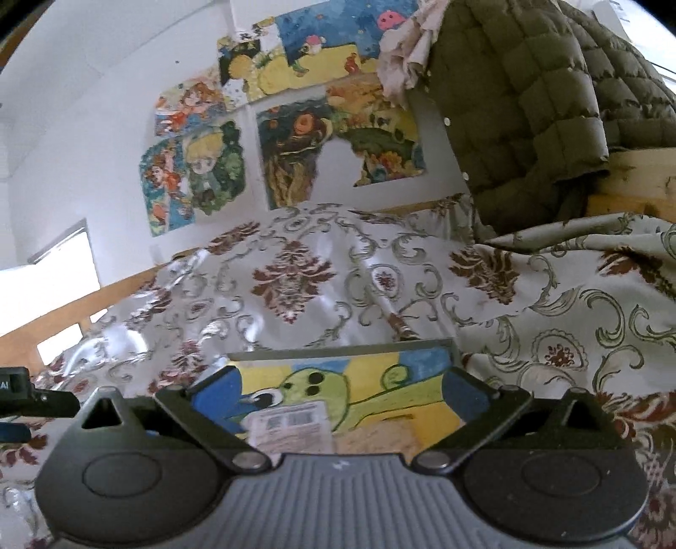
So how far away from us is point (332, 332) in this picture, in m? 0.489 meters
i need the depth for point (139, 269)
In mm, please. 1197 millimeters
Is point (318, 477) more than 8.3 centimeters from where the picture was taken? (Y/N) N
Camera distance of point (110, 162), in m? 1.069 meters
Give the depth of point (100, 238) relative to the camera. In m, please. 1.194 meters
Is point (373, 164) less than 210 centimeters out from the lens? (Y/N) Y
